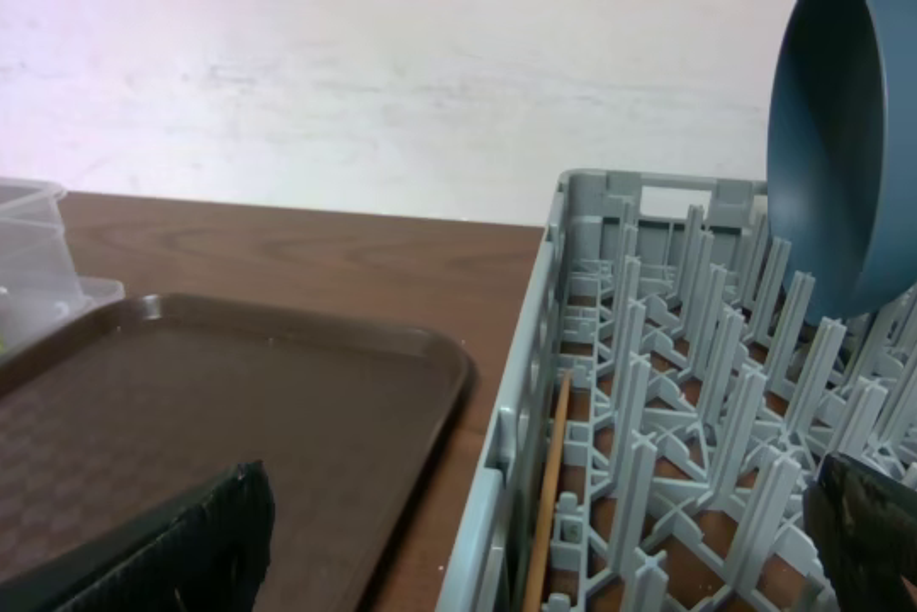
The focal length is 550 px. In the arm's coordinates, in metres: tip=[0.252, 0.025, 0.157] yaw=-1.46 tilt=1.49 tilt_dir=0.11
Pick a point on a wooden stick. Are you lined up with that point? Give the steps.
Wooden stick: pixel (545, 493)
Spot straight below the gripper: below the image
Gap right in the image ≈ 0.008 m
Gap up in the image ≈ 0.128 m
Image right, in the arm's axes = (cos(yaw), sin(yaw)) = (cos(-1.46), sin(-1.46)) = (0.111, -0.994)
Image up, in the arm's axes = (-sin(yaw), cos(yaw)) = (0.994, 0.111)
Move = gap right * image right + gap up * image up = 0.008 * (0.111, -0.994) + 0.128 * (0.994, 0.111) = (0.128, 0.006) m
Goal = tip + move = (0.252, 0.025) + (0.128, 0.006) = (0.380, 0.031) m
Length of the move = sqrt(0.128^2 + 0.006^2) = 0.128 m
Lined up (within 0.02 m)? 0.128 >= 0.02, so no
